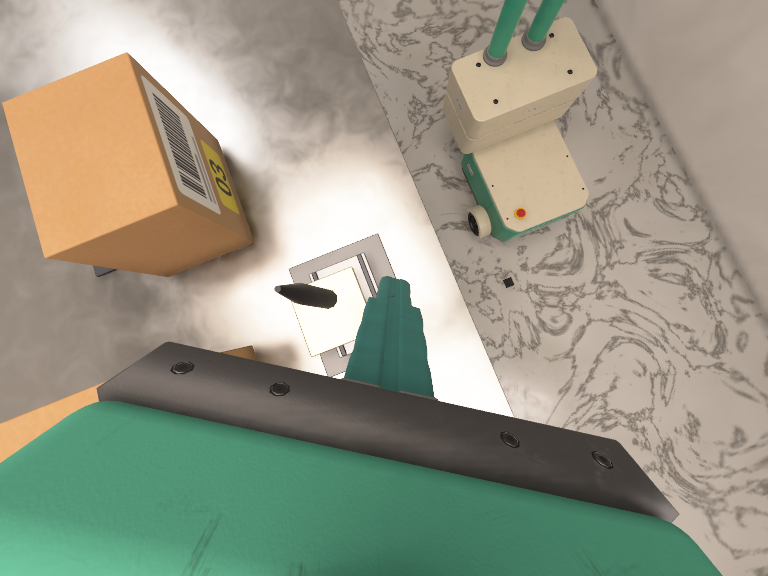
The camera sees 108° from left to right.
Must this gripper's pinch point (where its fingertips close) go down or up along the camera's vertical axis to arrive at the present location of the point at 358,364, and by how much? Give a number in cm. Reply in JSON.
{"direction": "down", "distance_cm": 2.4}

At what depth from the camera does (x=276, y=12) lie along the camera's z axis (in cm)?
51.4

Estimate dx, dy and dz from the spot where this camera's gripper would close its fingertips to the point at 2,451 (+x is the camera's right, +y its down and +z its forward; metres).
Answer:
(-0.335, 0.137, 0.034)

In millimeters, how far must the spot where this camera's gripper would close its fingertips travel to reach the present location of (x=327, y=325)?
232

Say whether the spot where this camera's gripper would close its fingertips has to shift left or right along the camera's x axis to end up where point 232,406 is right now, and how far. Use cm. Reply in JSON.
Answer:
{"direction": "left", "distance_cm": 4.0}

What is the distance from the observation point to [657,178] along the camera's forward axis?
1.31 metres

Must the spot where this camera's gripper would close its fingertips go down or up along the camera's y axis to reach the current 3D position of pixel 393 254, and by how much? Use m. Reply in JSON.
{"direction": "up", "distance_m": 0.059}

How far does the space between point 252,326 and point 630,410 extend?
1569 mm

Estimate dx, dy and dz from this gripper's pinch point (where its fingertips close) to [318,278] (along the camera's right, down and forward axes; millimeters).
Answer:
(-109, -18, 230)

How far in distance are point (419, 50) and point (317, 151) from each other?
1364mm

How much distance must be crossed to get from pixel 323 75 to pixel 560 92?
0.87 m

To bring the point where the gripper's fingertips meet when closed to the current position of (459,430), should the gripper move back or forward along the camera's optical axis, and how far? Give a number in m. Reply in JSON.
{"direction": "back", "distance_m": 0.139}

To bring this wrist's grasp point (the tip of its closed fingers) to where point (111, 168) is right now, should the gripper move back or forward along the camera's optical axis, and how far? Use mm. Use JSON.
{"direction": "forward", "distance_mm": 107}

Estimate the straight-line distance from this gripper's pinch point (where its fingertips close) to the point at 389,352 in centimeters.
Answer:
9.7

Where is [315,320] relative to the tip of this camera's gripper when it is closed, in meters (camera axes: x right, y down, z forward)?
(-0.108, 0.045, 0.209)

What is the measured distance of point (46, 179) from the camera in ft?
1.04

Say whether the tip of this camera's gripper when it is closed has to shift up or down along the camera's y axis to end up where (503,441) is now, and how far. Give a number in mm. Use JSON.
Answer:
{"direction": "down", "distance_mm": 34}

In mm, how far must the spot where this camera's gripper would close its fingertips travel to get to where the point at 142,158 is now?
332

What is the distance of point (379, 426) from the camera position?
65 mm

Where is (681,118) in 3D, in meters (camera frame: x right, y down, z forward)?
(1.316, -0.750, 1.242)
